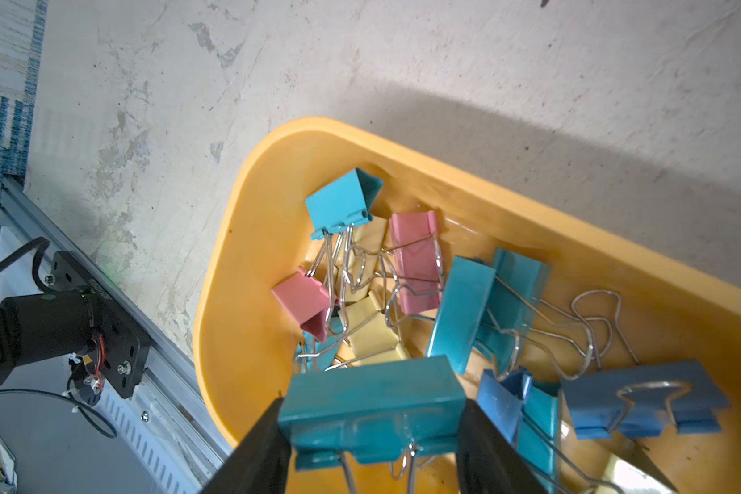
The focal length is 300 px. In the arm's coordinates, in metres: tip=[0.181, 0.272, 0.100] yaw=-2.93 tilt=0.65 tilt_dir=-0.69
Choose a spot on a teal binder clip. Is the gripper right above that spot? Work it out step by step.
Teal binder clip: at (372, 395)
Spot straight below the gripper: (375, 419)
Gap right in the picture ~ 0.005 m
Gap up in the picture ~ 0.012 m
Picture right, in the arm's axes = (cos(yaw), sin(yaw)) = (cos(-2.93), sin(-2.93)) = (-0.978, -0.210)
Picture up, in the arm's axes = (-sin(yaw), cos(yaw)) = (0.210, -0.978)
Move = gap right * picture right + gap up * picture up = 0.005 * (-0.978, -0.210) + 0.012 * (0.210, -0.978) = (-0.002, -0.013) m
Target = tip + move = (0.181, 0.272) + (-0.002, -0.013) = (0.179, 0.259) m
Length of the move = sqrt((-0.002)**2 + (-0.013)**2) = 0.013 m
Lined up (within 0.02 m)? 0.013 < 0.02, so yes
